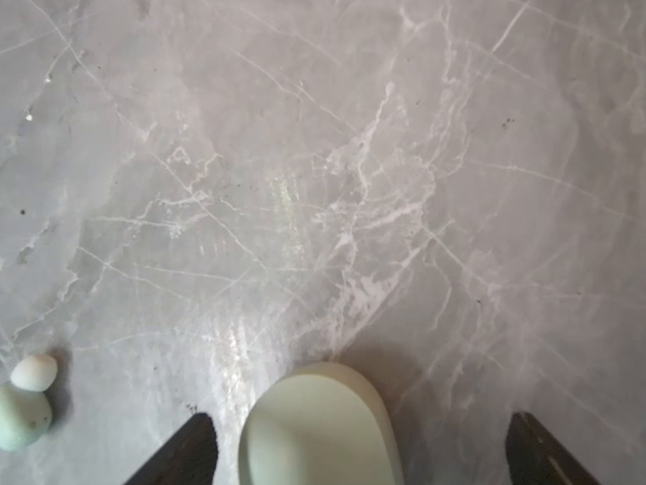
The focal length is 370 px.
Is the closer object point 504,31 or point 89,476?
point 504,31

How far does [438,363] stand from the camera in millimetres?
115

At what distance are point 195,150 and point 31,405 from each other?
0.096m

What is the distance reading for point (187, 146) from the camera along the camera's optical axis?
0.144 metres

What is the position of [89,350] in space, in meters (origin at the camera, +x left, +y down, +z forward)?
(0.082, 0.035, 0.146)

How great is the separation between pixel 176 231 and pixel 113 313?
3.5 cm

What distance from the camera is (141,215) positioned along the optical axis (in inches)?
5.74

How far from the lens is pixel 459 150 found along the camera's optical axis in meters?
0.118

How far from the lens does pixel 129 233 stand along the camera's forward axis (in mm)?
146

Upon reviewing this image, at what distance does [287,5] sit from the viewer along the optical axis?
139 millimetres

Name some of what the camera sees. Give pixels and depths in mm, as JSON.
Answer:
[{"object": "mint charging case", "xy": [324, 466], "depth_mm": 96}]

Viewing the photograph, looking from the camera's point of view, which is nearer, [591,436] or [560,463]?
[560,463]

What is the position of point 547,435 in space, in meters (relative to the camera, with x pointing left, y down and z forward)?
(-0.049, 0.039, 0.080)

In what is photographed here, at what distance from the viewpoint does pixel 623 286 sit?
103 mm

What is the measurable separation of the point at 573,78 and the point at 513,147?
1.14 inches

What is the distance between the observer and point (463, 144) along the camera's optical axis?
0.387 feet

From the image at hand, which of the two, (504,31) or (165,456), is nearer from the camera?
(165,456)

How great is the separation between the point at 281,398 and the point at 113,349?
0.250 ft
